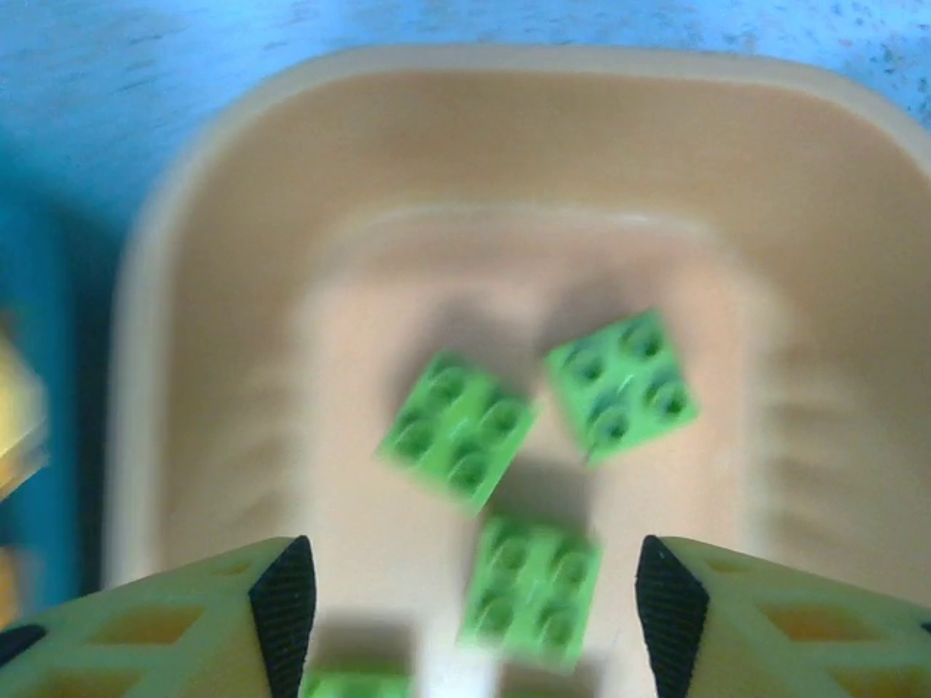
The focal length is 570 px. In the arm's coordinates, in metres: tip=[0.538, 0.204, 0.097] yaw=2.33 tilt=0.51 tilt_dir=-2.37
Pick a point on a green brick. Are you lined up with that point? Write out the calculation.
Green brick: pixel (618, 381)
Where the gripper would land: (476, 500)
Error right in the picture: about 0.037 m
Error up in the picture: about 0.030 m
Picture right, in the arm's axes = (cos(yaw), sin(yaw)) = (cos(2.33), sin(2.33)) = (-0.688, 0.725)
Picture up, in the arm's axes = (-sin(yaw), cos(yaw)) = (-0.725, -0.688)
Move = error right * picture right + error up * picture up = 0.037 * (-0.688, 0.725) + 0.030 * (-0.725, -0.688) = (-0.047, 0.006) m
Goal = tip + move = (0.538, 0.204) + (-0.047, 0.006) = (0.491, 0.210) m
Length of the move = sqrt((-0.047)^2 + 0.006^2) = 0.047 m
Lined up (within 0.02 m)? 0.047 >= 0.02, so no
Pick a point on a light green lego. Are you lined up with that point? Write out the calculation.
Light green lego: pixel (531, 589)
Where the gripper would land: (476, 500)
Error right in the picture: about 0.014 m
Error up in the picture: about -0.024 m
Picture right, in the arm's axes = (cos(yaw), sin(yaw)) = (cos(2.33), sin(2.33)) = (-0.688, 0.725)
Picture up, in the arm's axes = (-sin(yaw), cos(yaw)) = (-0.725, -0.688)
Move = error right * picture right + error up * picture up = 0.014 * (-0.688, 0.725) + (-0.024) * (-0.725, -0.688) = (0.008, 0.027) m
Goal = tip + move = (0.538, 0.204) + (0.008, 0.027) = (0.546, 0.231) m
Length of the move = sqrt(0.008^2 + 0.027^2) = 0.028 m
Lined up (within 0.02 m)? 0.028 >= 0.02, so no
